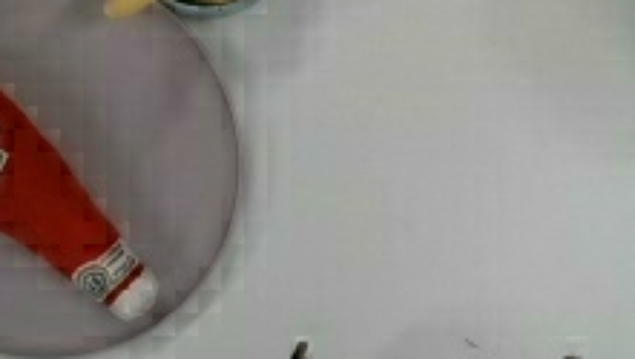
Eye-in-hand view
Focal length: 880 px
Find a plate. Give the pixel, then the depth in cm.
<179, 159>, 58.4 cm
